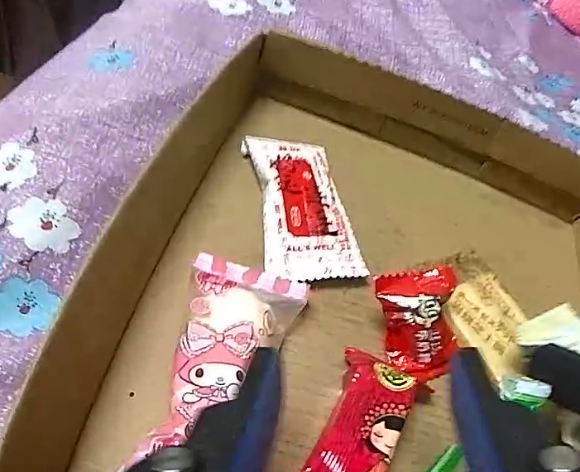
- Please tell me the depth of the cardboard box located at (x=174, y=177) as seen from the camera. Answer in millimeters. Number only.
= 182
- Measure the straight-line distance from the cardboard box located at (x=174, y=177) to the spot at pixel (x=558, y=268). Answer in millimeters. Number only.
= 190
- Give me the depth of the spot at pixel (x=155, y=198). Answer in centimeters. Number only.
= 16.9
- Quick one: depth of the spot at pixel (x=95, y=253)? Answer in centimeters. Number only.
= 13.6
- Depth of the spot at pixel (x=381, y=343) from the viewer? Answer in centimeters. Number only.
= 18.2
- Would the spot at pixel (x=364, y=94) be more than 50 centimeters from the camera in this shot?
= No.
